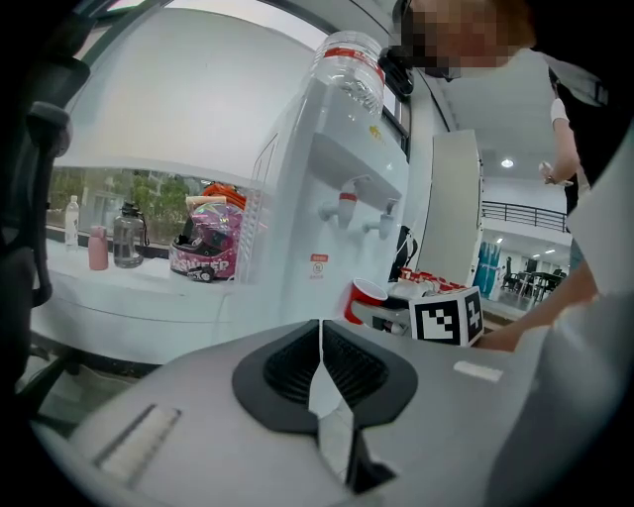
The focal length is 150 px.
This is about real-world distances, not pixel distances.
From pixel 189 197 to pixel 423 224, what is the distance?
4.948 feet

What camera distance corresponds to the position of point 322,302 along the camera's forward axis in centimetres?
25.8

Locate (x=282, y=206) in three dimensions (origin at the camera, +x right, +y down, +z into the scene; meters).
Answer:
(-0.041, -0.052, 0.164)

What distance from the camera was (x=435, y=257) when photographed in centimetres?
101.6

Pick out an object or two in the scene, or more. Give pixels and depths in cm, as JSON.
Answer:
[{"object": "helmet", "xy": [203, 249], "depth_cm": 38.9}]

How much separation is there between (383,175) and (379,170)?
0.014 meters

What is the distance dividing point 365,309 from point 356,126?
29.3cm

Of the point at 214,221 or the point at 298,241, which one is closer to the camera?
the point at 298,241

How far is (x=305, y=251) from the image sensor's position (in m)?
0.227

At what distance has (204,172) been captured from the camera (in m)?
0.548

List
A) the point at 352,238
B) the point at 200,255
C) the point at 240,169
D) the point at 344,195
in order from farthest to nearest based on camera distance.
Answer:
the point at 240,169 → the point at 200,255 → the point at 352,238 → the point at 344,195

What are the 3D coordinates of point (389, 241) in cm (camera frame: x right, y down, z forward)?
(16.9, -2.5, 33.6)

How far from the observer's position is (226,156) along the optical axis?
583mm

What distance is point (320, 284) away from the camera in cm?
25.1

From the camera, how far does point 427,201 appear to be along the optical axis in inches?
42.68

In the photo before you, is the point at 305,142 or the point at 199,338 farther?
the point at 199,338

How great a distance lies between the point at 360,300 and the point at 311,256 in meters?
0.123

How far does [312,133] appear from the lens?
0.157 m
